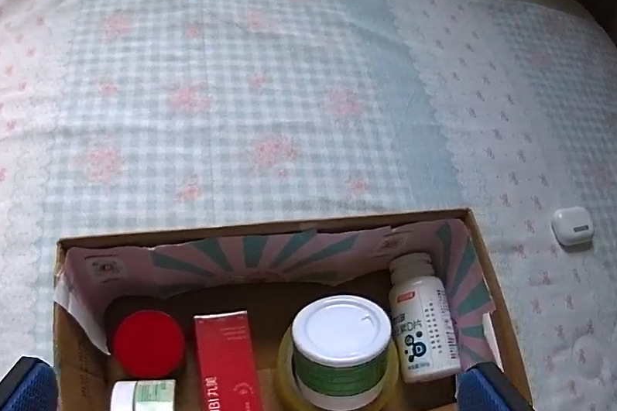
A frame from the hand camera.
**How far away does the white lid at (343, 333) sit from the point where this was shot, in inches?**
12.6 in.

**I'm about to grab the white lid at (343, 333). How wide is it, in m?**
0.068 m.

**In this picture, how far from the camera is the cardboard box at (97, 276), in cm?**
35.1 cm.

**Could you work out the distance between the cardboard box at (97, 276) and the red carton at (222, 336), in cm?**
10.6 cm.

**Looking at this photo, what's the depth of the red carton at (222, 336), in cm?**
35.0 cm.

